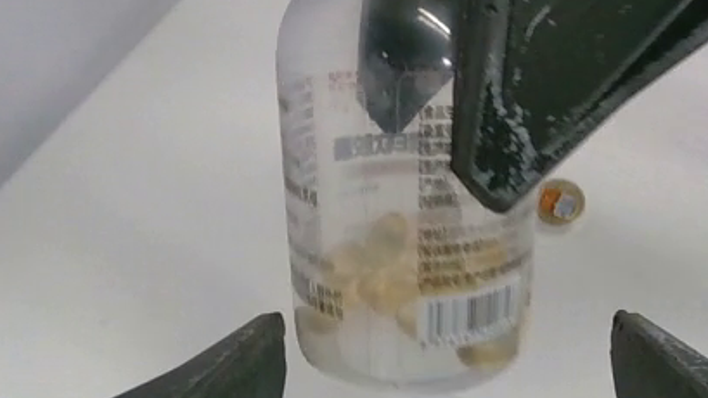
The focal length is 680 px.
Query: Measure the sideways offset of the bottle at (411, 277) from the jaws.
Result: 0.006 m to the left
